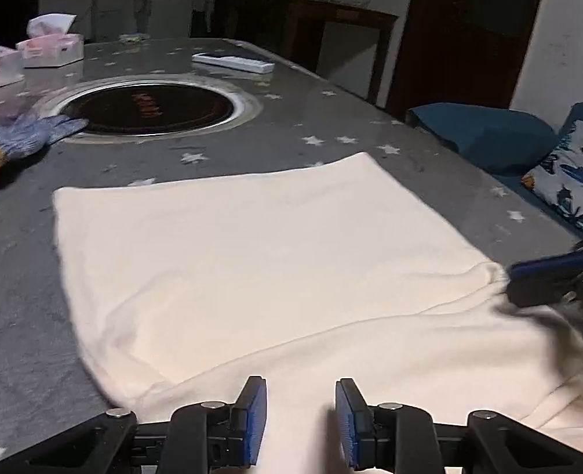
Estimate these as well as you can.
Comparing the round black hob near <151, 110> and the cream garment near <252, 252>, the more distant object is the round black hob.
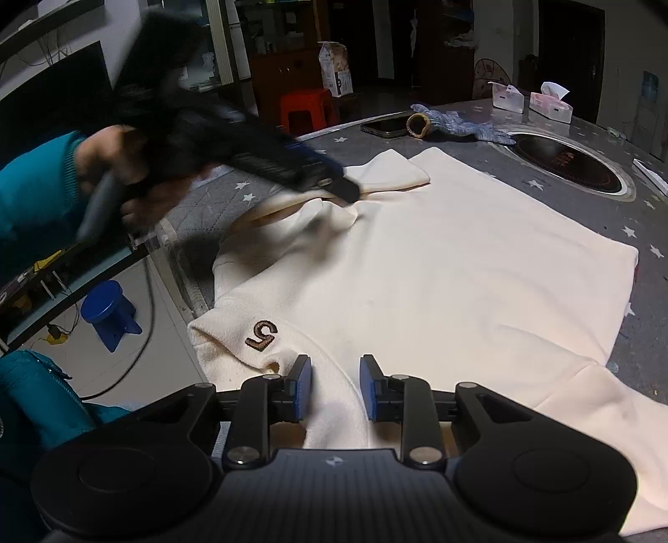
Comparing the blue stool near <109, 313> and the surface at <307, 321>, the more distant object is the blue stool near <109, 313>.
